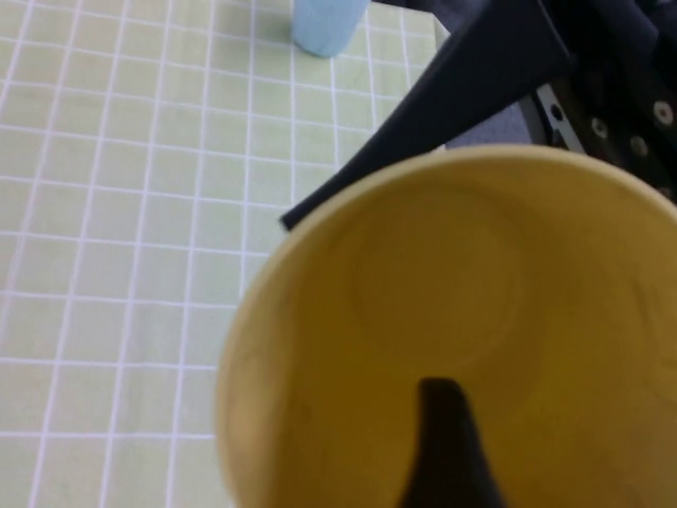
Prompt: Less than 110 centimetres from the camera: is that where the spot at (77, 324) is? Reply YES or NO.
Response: YES

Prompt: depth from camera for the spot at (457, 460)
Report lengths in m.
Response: 0.082 metres

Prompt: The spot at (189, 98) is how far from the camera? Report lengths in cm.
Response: 62.5 centimetres

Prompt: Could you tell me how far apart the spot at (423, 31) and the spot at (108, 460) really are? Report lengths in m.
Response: 0.591 metres

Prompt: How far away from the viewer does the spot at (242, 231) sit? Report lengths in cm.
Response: 55.7 centimetres

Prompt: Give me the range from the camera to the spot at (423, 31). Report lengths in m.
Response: 0.775 metres

